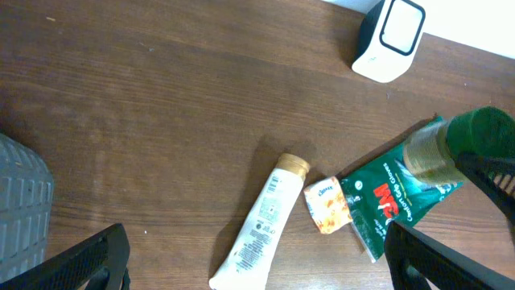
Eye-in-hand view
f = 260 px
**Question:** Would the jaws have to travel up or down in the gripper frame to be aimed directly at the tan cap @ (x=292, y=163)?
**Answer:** down

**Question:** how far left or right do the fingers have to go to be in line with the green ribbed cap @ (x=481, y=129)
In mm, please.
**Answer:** right 201mm

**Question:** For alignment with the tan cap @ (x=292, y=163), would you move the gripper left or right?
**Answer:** right

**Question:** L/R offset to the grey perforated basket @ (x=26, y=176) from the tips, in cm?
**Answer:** left 20cm

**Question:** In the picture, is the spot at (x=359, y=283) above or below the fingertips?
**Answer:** below

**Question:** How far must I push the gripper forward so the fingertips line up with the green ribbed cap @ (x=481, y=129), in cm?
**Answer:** 14cm

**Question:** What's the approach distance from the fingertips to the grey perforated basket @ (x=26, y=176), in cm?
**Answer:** 12cm

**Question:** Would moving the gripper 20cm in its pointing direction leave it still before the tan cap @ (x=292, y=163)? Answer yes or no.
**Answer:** yes

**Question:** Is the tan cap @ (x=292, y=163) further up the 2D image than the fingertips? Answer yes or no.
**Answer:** yes

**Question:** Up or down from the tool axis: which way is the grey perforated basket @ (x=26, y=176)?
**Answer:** down

